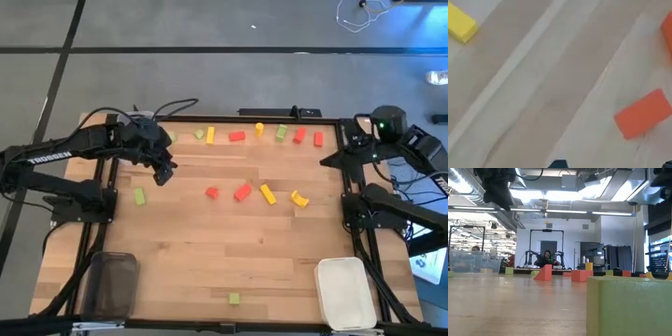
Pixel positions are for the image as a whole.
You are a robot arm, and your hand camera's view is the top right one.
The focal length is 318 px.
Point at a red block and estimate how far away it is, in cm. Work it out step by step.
Pixel: (644, 113)
Opposite edges: (619, 130), (667, 101)
Apparent size = sqrt((667 - 619)**2 + (130 - 101)**2) = 56 px
Physical size ~ 5.8 cm
Depth = focal length * physical size / apparent size = 318 * 5.8 / 56 = 32.9 cm
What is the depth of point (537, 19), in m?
0.360
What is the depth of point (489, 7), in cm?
35.5
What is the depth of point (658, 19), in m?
0.385
